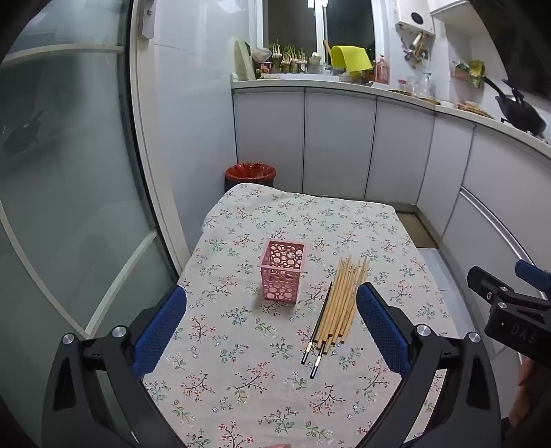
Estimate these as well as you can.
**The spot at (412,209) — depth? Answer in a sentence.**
The distance between the lens and the spot at (412,209) is 120.8 centimetres.

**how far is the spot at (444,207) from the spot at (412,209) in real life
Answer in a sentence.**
The straight-line distance between the spot at (412,209) and the spot at (444,207) is 35.2 centimetres.

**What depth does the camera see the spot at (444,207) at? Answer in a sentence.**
The range from the camera to the spot at (444,207) is 85.7 centimetres.

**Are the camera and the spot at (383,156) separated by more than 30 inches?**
Yes

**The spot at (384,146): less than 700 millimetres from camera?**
No

